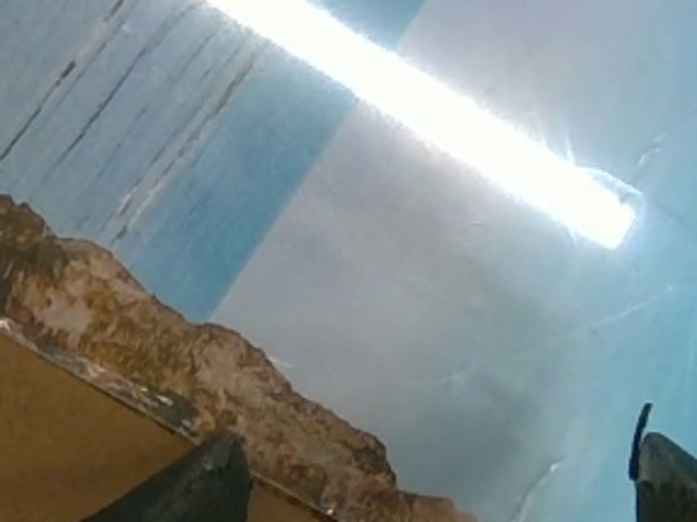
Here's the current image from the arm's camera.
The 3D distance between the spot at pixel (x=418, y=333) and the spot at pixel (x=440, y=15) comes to 0.05 m.
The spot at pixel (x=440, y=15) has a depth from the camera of 0.16 m.
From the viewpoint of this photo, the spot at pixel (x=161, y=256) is 0.15 m away.
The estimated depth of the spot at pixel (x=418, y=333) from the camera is 0.16 m.
